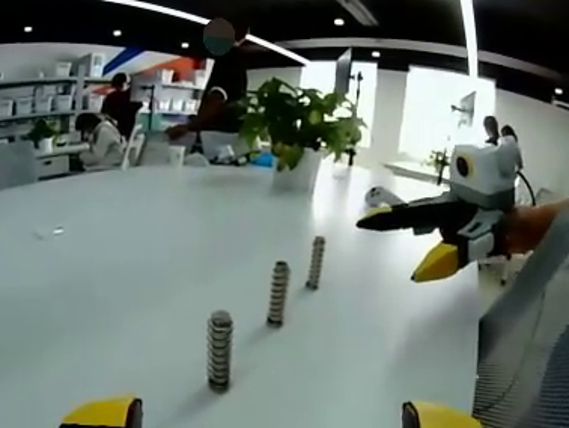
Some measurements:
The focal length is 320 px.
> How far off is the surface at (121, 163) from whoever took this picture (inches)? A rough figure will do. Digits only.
91
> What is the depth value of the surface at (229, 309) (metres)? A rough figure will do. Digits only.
0.29
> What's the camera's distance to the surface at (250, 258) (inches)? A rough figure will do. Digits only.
16
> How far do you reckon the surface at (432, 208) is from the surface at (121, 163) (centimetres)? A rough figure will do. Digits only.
251
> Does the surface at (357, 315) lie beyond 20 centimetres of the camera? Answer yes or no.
yes
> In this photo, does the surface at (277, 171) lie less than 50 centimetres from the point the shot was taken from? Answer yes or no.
no
